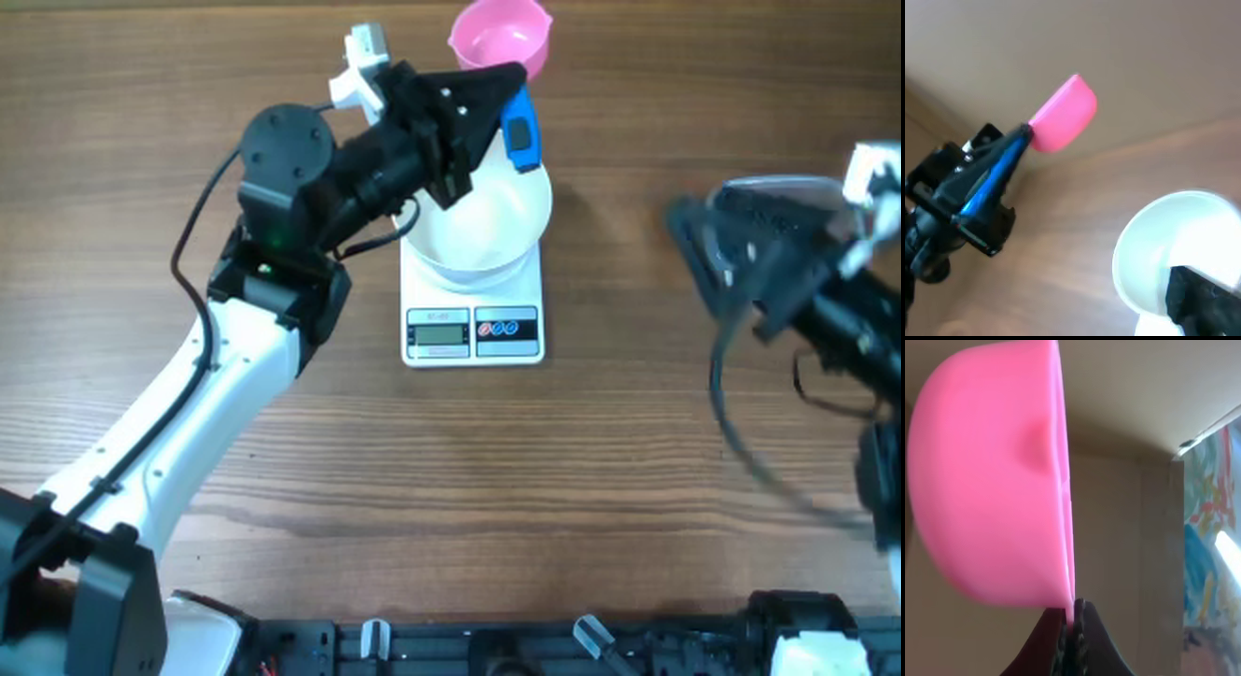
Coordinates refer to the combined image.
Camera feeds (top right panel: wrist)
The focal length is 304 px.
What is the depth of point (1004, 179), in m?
0.244
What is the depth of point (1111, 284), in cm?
54.2
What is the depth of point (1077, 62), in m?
0.628
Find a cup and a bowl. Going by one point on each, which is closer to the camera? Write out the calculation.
Cup: at (1063, 114), depth ≈ 24.2 cm
Bowl: at (1185, 247), depth ≈ 42.8 cm
Comparison: 24.2 < 42.8
Closer: cup
